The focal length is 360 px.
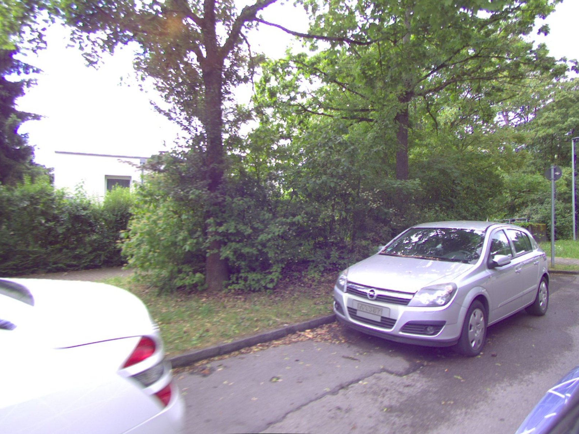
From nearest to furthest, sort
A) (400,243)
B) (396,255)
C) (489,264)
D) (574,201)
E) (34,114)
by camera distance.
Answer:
(489,264) → (396,255) → (400,243) → (34,114) → (574,201)

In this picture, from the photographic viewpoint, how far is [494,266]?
15.0ft

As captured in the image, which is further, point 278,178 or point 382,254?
point 278,178

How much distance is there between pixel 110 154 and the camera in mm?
16343

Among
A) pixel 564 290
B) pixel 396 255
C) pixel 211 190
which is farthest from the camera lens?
pixel 564 290

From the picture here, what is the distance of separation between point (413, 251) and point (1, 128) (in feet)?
36.3

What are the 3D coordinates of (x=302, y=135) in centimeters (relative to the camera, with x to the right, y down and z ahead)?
(30, -185, 848)

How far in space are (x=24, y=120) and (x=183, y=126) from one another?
7140 mm

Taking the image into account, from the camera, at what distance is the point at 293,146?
8164mm

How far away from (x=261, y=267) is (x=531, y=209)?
23904 millimetres

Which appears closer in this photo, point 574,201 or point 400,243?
point 400,243

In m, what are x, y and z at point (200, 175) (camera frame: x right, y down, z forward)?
(-1.61, -0.71, 6.39)

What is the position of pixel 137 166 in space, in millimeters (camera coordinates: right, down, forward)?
(-2635, -851, 6096)

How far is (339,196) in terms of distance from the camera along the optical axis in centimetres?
739

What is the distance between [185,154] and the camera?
21.2ft

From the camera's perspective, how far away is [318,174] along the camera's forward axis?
26.1 feet

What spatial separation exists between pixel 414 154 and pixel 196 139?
9.29m

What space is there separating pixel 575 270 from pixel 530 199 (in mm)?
17340

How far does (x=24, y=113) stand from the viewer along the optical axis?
1005 centimetres

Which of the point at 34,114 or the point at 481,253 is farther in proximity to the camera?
the point at 34,114

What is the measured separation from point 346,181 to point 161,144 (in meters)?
3.69

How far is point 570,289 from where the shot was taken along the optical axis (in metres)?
7.75

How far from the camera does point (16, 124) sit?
8.98 meters
